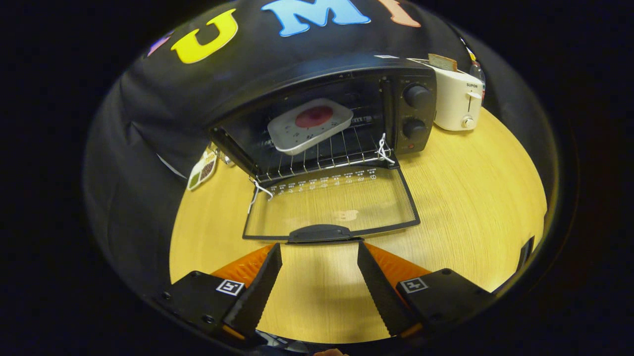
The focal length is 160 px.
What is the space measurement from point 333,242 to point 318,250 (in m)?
0.025

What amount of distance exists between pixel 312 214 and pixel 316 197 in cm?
3.6

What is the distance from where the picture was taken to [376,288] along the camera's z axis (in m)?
0.080

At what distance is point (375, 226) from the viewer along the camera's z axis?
204 mm

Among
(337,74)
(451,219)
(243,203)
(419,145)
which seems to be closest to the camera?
(337,74)

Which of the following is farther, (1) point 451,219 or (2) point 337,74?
(1) point 451,219

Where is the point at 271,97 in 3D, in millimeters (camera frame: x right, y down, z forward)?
(-55, -105, 145)

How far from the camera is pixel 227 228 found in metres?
0.262

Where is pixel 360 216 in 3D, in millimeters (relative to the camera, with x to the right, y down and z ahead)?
(56, 59, 222)

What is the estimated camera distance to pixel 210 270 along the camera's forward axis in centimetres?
20.0

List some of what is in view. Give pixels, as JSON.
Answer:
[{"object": "white two-slot plastic toaster", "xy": [454, 101]}, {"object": "pale wooden table", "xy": [470, 198]}]

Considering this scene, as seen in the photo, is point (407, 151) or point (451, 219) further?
point (407, 151)

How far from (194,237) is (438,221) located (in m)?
0.491

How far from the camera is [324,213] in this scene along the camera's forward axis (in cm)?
24.0

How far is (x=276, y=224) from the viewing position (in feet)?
0.808

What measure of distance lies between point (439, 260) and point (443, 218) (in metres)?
0.074

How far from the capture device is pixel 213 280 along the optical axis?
2.21 inches

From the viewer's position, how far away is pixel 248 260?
0.100 meters
